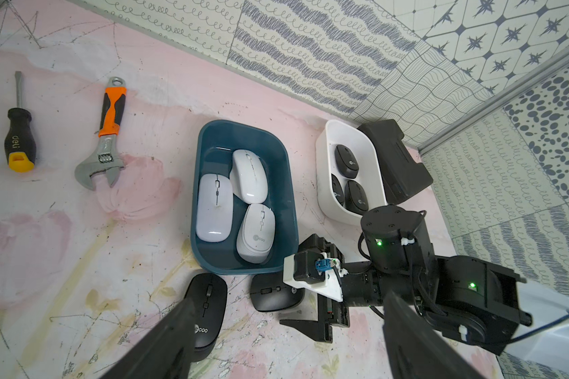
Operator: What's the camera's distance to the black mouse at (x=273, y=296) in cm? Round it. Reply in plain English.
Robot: Approximately 35 centimetres.
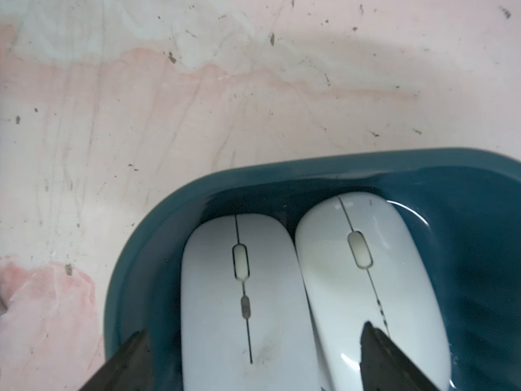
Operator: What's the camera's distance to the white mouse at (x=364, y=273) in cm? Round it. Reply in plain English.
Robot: Approximately 13 centimetres.
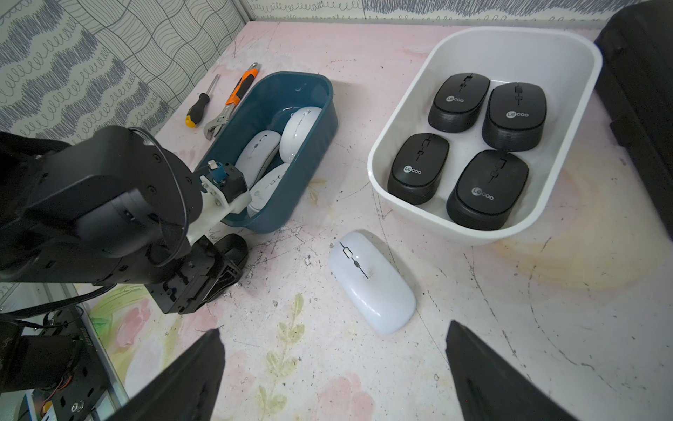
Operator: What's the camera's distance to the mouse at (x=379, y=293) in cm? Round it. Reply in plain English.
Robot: Approximately 24 centimetres.
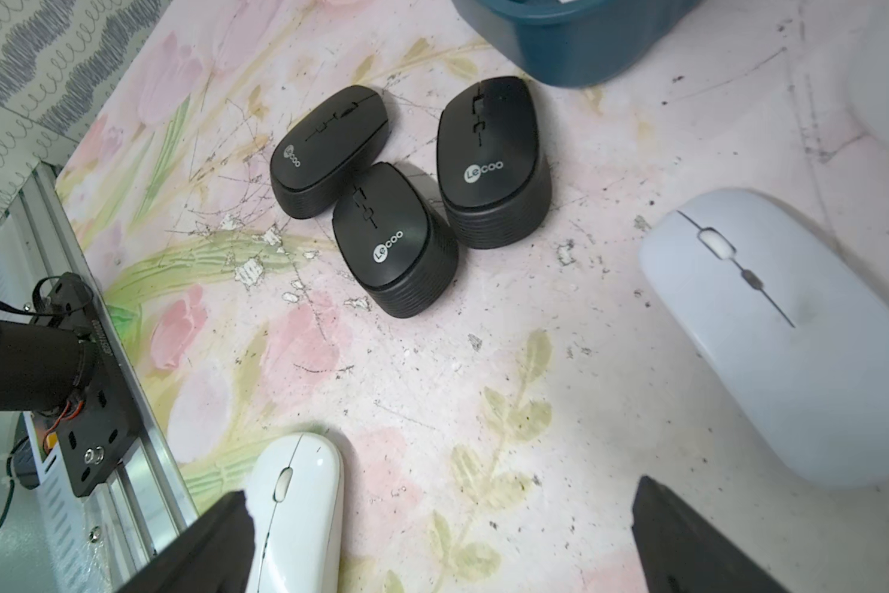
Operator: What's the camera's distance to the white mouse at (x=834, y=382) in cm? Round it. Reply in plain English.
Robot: Approximately 14 centimetres.
